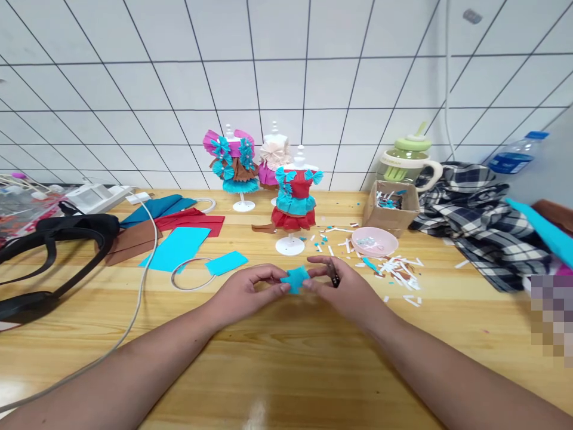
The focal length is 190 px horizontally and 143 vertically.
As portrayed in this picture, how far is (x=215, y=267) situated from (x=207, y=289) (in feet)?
0.169

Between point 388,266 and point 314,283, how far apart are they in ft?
0.607

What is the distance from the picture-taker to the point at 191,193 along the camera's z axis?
0.607m

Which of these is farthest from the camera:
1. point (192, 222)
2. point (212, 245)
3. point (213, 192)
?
point (213, 192)

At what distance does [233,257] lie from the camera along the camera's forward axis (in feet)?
1.234

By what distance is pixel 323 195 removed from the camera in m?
0.606

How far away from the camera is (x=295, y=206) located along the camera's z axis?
275mm

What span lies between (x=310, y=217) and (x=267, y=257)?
0.519ft

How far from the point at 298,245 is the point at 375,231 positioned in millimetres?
172

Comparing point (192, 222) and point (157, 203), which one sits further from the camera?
point (157, 203)

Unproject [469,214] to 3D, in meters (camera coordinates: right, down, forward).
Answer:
(0.345, 0.000, 0.352)

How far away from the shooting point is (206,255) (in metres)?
0.383

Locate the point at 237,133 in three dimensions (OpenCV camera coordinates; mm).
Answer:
(-106, -233, 406)

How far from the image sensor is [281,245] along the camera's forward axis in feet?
1.307

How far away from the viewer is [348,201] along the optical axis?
55.9 centimetres

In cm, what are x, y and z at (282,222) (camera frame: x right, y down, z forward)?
(-0.6, 1.6, 30.2)

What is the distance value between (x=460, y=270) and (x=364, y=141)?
426 mm

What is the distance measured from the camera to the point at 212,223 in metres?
0.465

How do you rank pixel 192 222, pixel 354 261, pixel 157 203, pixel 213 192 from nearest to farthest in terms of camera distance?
1. pixel 354 261
2. pixel 192 222
3. pixel 157 203
4. pixel 213 192

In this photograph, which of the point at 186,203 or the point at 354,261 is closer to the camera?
the point at 354,261

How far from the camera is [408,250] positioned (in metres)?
0.399

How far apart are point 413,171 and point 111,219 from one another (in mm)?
722

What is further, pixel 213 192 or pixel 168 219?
pixel 213 192
